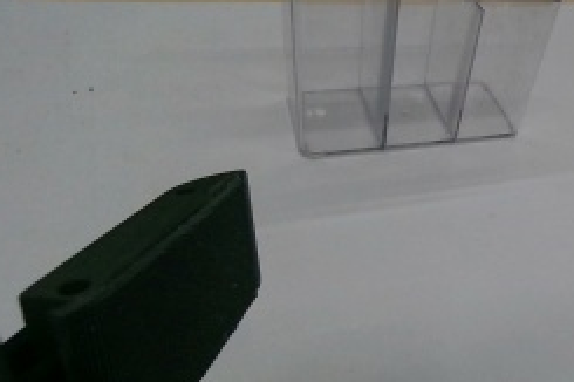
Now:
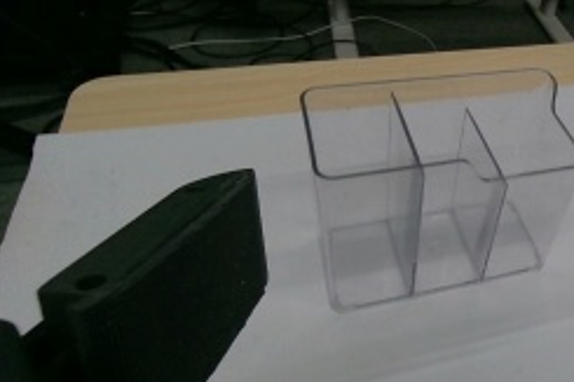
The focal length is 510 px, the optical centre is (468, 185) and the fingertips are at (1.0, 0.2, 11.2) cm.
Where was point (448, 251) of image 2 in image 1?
[420, 117]
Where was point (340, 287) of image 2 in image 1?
[310, 137]
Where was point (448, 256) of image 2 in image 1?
[420, 120]
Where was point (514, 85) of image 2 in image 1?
out of view
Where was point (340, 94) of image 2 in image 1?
out of view
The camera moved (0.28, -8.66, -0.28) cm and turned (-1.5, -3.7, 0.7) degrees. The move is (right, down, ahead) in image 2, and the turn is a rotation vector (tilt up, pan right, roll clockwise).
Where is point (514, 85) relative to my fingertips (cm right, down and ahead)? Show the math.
Same point in image 1: out of view, so can't triangulate
Depth by eye: about 27.0 cm
Right of the camera = (x - centre x) * depth / focal length = (514 - 468) * 27.0 / 510 = 2.4 cm
Down from the camera = (y - centre y) * depth / focal length = (85 - 185) * 27.0 / 510 = -5.3 cm
Offset = (right, down, depth) - fingertips = (2.4, -5.3, 27.0) - (1.0, 0.2, 11.2) = (1.4, -5.5, 15.8) cm
Between the fingers? no
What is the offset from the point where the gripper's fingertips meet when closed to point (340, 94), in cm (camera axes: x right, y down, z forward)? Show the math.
Same point in image 1: out of view, so can't triangulate
Depth by eye: about 23.9 cm
Right of the camera = (x - centre x) * depth / focal length = (340 - 468) * 23.9 / 510 = -6.0 cm
Down from the camera = (y - centre y) * depth / focal length = (94 - 185) * 23.9 / 510 = -4.3 cm
Offset = (right, down, depth) - fingertips = (-6.0, -4.3, 23.9) - (1.0, 0.2, 11.2) = (-7.0, -4.5, 12.7) cm
Between the fingers? no
